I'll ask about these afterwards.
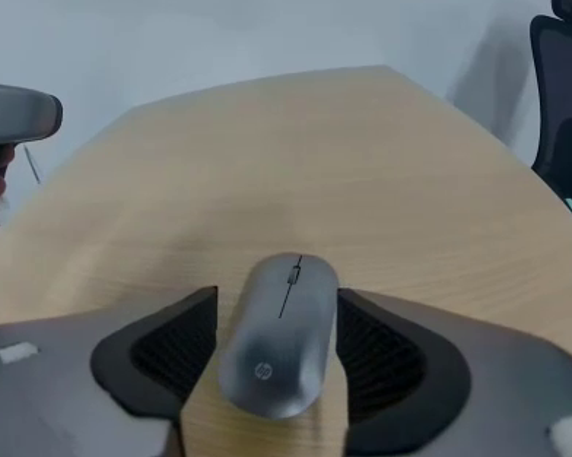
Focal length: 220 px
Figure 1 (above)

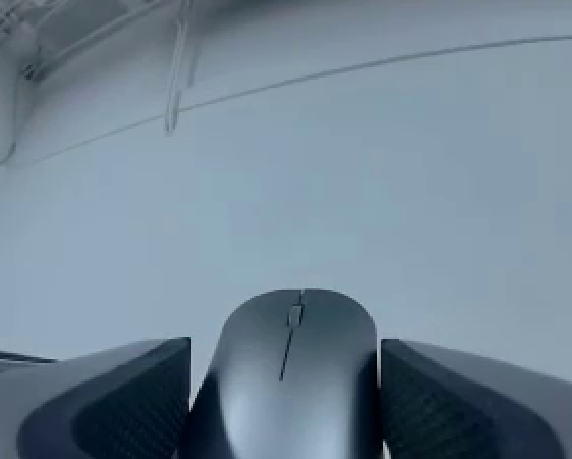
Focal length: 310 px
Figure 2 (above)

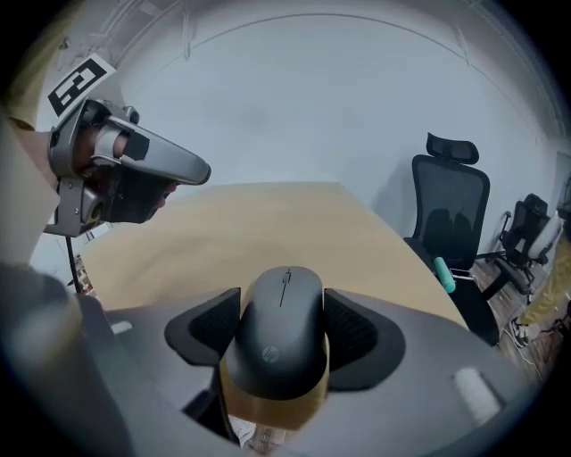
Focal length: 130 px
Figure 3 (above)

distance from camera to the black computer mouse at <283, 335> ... 6.7 cm.
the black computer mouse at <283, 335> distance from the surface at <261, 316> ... 1.8 cm.
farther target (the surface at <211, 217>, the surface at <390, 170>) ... The surface at <390, 170>.
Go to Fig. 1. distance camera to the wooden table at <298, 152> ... 27.1 cm.
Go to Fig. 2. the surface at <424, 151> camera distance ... 78.7 cm.
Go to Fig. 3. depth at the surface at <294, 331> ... 6.9 cm.
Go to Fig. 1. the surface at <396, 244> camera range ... 16.9 cm.
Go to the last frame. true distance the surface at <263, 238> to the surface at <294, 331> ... 19.4 cm.
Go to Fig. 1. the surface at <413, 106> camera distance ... 32.5 cm.
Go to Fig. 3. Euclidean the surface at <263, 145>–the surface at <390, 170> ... 83.9 cm.
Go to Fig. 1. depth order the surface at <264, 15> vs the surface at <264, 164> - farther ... The surface at <264, 15>.
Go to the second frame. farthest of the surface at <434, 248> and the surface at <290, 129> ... The surface at <290, 129>.
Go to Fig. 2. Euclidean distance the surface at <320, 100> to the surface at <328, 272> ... 56.4 cm.
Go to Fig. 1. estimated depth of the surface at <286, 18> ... 45.2 cm.
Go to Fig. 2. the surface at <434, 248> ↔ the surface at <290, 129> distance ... 57.1 cm.
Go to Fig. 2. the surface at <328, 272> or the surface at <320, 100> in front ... The surface at <328, 272>.
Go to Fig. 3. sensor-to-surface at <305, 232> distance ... 27.0 cm.
